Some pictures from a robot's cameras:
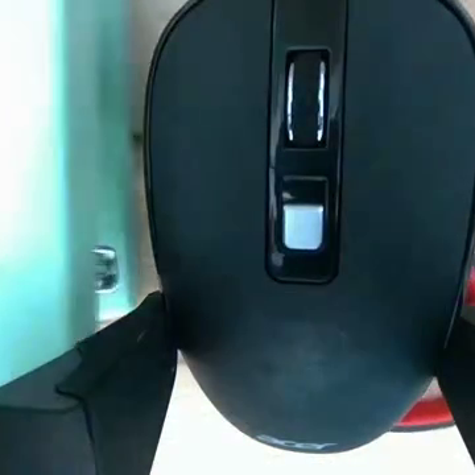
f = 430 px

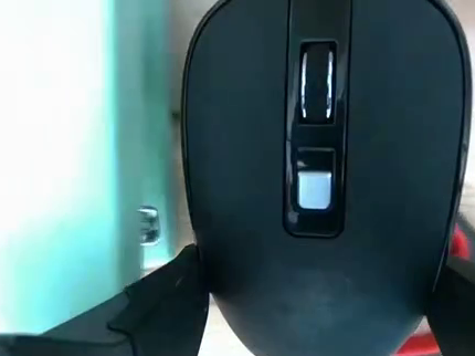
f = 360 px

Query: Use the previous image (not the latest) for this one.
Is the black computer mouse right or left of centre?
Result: right
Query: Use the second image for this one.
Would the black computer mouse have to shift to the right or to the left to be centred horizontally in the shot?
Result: left
